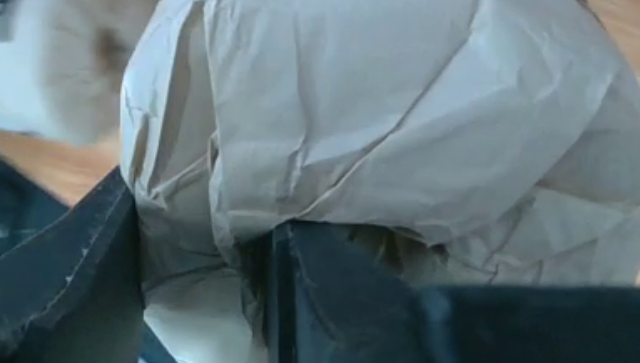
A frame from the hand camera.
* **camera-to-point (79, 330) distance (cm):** 8.4
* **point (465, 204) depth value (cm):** 11.3
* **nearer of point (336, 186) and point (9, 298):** point (9, 298)
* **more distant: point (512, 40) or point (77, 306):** point (512, 40)
